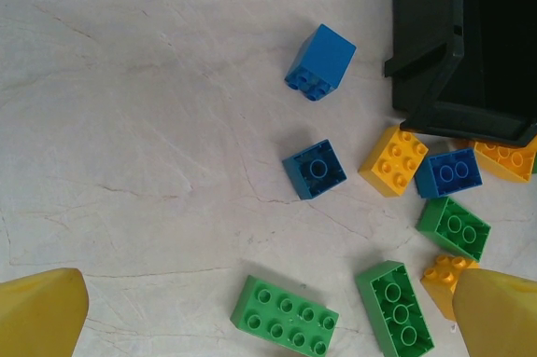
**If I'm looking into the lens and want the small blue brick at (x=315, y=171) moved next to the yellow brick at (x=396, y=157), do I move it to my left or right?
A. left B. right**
A

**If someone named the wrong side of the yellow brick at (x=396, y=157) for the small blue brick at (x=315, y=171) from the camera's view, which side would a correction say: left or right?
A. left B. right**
A

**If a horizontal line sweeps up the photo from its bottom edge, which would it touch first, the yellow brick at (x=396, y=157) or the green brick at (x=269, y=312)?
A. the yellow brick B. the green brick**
B

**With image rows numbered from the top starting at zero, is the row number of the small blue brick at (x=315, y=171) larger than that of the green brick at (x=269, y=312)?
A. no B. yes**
A

